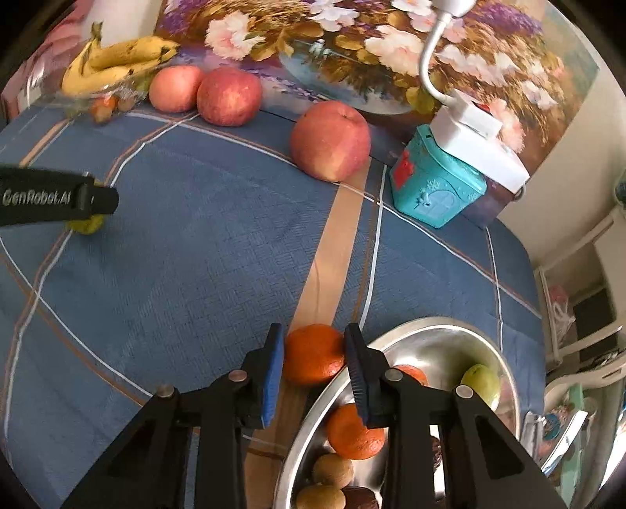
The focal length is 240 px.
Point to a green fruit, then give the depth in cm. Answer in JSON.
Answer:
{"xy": [481, 384], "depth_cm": 13.7}

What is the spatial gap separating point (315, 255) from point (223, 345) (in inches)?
3.37

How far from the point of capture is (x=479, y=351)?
0.16 metres

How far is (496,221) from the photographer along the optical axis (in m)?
0.33

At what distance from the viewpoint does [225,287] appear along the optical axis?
141 millimetres

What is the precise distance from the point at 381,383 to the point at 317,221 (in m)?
0.13

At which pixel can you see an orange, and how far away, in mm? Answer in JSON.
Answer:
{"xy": [313, 354], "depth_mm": 112}

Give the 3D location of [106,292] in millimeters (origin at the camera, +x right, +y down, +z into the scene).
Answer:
(-134, 15, 113)

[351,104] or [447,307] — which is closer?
[447,307]

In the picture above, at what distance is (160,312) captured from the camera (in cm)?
12.2

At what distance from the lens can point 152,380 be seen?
0.10 meters

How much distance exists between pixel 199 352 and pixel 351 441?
0.318 ft

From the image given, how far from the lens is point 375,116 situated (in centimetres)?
23.0

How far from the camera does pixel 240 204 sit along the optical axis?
17.1 cm

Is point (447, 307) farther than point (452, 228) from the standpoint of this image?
No

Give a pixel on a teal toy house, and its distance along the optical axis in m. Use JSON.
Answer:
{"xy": [434, 184], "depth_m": 0.191}

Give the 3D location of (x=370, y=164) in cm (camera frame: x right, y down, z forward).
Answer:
(6.9, -12.3, 26.0)

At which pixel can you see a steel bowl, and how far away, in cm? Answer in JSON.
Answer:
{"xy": [446, 333], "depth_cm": 14.9}

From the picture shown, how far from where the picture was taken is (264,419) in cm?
6.5

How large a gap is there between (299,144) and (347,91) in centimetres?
10.9

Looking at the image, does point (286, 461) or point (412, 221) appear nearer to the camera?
point (286, 461)
